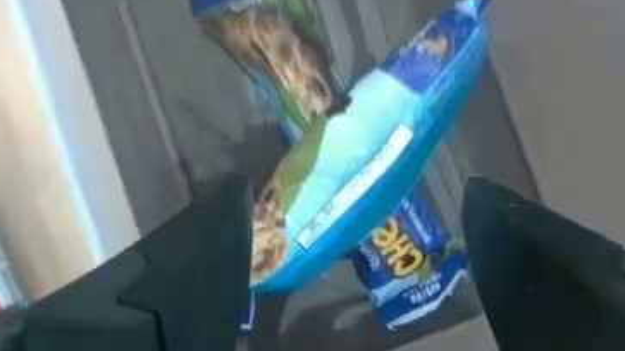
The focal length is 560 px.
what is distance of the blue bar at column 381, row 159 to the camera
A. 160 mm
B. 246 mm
A. 160 mm
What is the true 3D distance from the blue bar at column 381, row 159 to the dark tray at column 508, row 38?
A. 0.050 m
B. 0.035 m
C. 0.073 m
C. 0.073 m
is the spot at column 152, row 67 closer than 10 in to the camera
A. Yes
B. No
A. Yes
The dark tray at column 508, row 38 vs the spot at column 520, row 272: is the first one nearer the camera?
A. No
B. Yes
A. No
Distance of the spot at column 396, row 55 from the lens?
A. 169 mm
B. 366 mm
A. 169 mm
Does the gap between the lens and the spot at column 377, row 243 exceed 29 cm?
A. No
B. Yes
A. No
